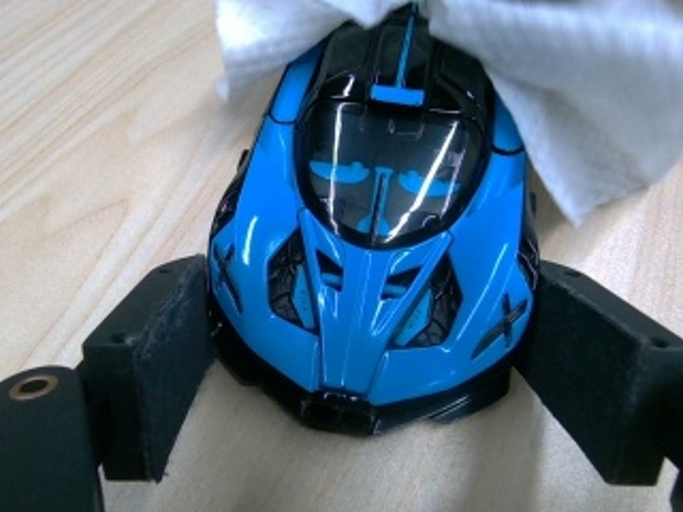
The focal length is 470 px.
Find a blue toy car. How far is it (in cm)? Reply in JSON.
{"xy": [372, 252], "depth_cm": 8.3}
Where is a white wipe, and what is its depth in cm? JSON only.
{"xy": [617, 71], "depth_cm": 8.1}
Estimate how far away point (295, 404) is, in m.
0.081
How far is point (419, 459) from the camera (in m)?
0.096
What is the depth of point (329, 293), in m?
0.081
